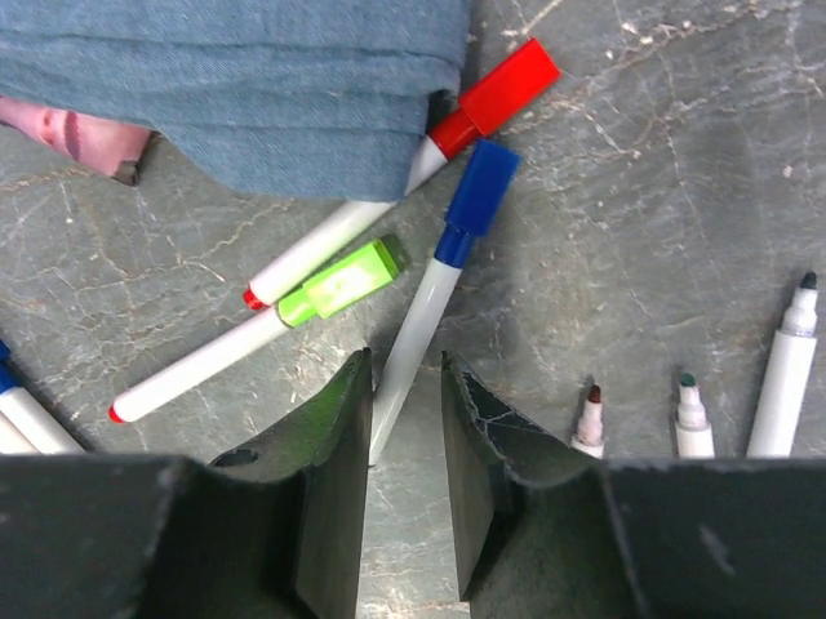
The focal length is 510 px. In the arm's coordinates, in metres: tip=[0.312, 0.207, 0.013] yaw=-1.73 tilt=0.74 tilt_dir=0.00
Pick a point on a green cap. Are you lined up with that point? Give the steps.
Green cap: pixel (368, 270)
Where the gripper would land if lowered straight down: (406, 367)
Offset right in the image: about -0.009 m
Offset up in the image: about 0.030 m
Image right, in the arm's axes = (cos(yaw), sin(yaw)) = (cos(-1.73), sin(-1.73)) = (-0.159, -0.987)
Image up, in the arm's axes = (-sin(yaw), cos(yaw)) = (0.987, -0.159)
Move = offset right * image right + offset up * image up = -0.009 * (-0.159, -0.987) + 0.030 * (0.987, -0.159) = (0.031, 0.004) m
New position = tip + move = (0.312, 0.207) + (0.031, 0.004) = (0.343, 0.211) m
Length of the move = sqrt(0.031^2 + 0.004^2) = 0.031 m
Lined up (within 0.02 m)? 0.031 >= 0.02, so no
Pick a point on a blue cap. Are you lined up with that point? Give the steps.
Blue cap: pixel (492, 168)
Where the gripper would land if lowered straight down: (406, 367)
Offset right in the image: about 0.023 m
Offset up in the image: about 0.056 m
Image right, in the arm's axes = (cos(yaw), sin(yaw)) = (cos(-1.73), sin(-1.73)) = (-0.159, -0.987)
Image up, in the arm's axes = (-sin(yaw), cos(yaw)) = (0.987, -0.159)
Move = offset right * image right + offset up * image up = 0.023 * (-0.159, -0.987) + 0.056 * (0.987, -0.159) = (0.052, -0.032) m
New position = tip + move = (0.312, 0.207) + (0.052, -0.032) = (0.364, 0.175) m
Length of the move = sqrt(0.052^2 + (-0.032)^2) = 0.061 m
Lined up (within 0.02 m)? 0.061 >= 0.02, so no
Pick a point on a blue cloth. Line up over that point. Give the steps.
Blue cloth: pixel (293, 97)
Where the gripper would land if lowered straight down: (406, 367)
Offset right in the image: about -0.022 m
Offset up in the image: about 0.071 m
Image right, in the arm's axes = (cos(yaw), sin(yaw)) = (cos(-1.73), sin(-1.73)) = (-0.159, -0.987)
Image up, in the arm's axes = (-sin(yaw), cos(yaw)) = (0.987, -0.159)
Move = offset right * image right + offset up * image up = -0.022 * (-0.159, -0.987) + 0.071 * (0.987, -0.159) = (0.074, 0.010) m
New position = tip + move = (0.312, 0.207) + (0.074, 0.010) = (0.386, 0.217) m
Length of the move = sqrt(0.074^2 + 0.010^2) = 0.075 m
Lined up before moving (within 0.02 m)? 0.075 >= 0.02, so no
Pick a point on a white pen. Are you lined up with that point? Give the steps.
White pen: pixel (793, 347)
Where the gripper would land if lowered straight down: (406, 367)
Offset right in the image: about 0.103 m
Offset up in the image: about 0.010 m
Image right, in the arm's axes = (cos(yaw), sin(yaw)) = (cos(-1.73), sin(-1.73)) = (-0.159, -0.987)
Image up, in the arm's axes = (-sin(yaw), cos(yaw)) = (0.987, -0.159)
Move = offset right * image right + offset up * image up = 0.103 * (-0.159, -0.987) + 0.010 * (0.987, -0.159) = (-0.007, -0.103) m
New position = tip + move = (0.312, 0.207) + (-0.007, -0.103) = (0.305, 0.104) m
Length of the move = sqrt((-0.007)^2 + (-0.103)^2) = 0.103 m
Lined up (within 0.02 m)? 0.103 >= 0.02, so no
